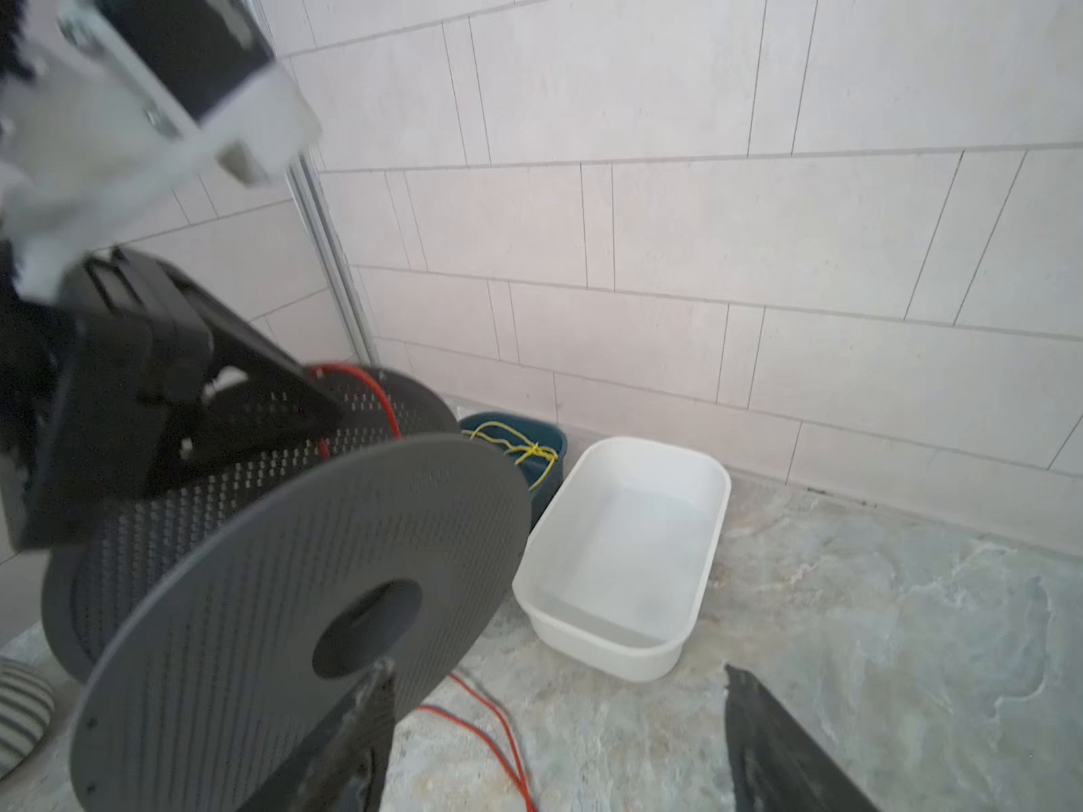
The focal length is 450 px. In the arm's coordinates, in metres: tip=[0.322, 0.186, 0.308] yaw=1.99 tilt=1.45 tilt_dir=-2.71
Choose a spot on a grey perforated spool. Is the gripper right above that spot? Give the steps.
Grey perforated spool: at (296, 584)
Going straight down, the gripper lands: below the image
Gap right in the image ≈ -0.094 m
Gap up in the image ≈ 0.059 m
Image right, in the arm's axes = (cos(yaw), sin(yaw)) = (cos(1.99), sin(1.99)) = (-0.407, 0.913)
Image up, in the arm's axes = (-sin(yaw), cos(yaw)) = (-0.913, -0.407)
Move = gap right × image right + gap up × image up = -0.094 × (-0.407, 0.913) + 0.059 × (-0.913, -0.407) = (-0.016, -0.110) m
Target = tip + move = (0.322, 0.186) + (-0.016, -0.110) = (0.306, 0.076) m
Length of the move = √((-0.016)² + (-0.110)²) = 0.111 m
Lined up (within 0.02 m)? 0.111 ≥ 0.02, so no
